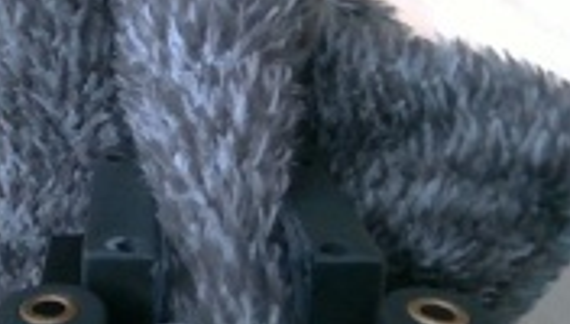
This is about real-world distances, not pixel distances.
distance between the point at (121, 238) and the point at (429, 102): 41 mm.
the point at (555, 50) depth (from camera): 190 mm.
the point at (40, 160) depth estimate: 87 mm.
